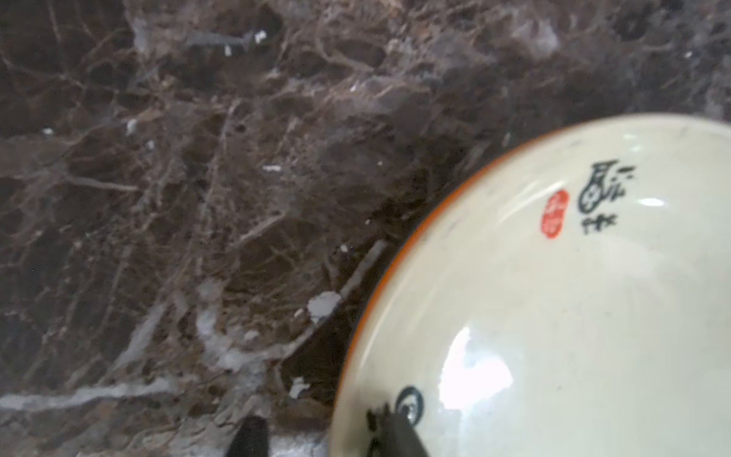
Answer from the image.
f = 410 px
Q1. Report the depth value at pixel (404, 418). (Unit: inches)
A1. 3.6

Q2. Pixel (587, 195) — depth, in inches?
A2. 4.2

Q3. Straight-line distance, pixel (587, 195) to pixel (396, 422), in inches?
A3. 2.7

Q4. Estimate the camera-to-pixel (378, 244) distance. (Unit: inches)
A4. 4.6

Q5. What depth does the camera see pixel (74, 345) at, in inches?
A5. 4.1

